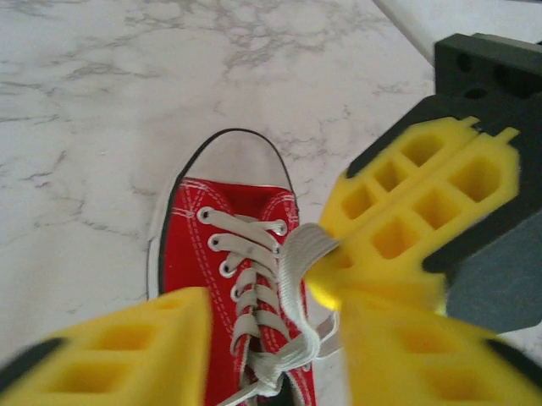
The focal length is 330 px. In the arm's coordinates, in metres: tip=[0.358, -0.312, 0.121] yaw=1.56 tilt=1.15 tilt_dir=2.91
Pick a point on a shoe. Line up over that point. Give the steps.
Shoe: at (229, 254)
Going straight down, the gripper lands at: (205, 343)
Error right in the picture ≈ 0.007 m
Error up in the picture ≈ 0.043 m
Picture right, in the arm's axes = (cos(yaw), sin(yaw)) = (cos(1.56), sin(1.56)) = (0.011, 1.000)
Picture up, in the arm's axes = (-sin(yaw), cos(yaw)) = (-1.000, 0.011)
Move = error right * picture right + error up * picture up = 0.007 * (0.011, 1.000) + 0.043 * (-1.000, 0.011) = (-0.043, 0.007) m
Target = tip + move = (0.358, -0.312) + (-0.043, 0.007) = (0.315, -0.305) m
Distance to move = sqrt((-0.043)^2 + 0.007^2) = 0.044 m
Lined up to begin with (within 0.02 m)? 0.044 >= 0.02, so no
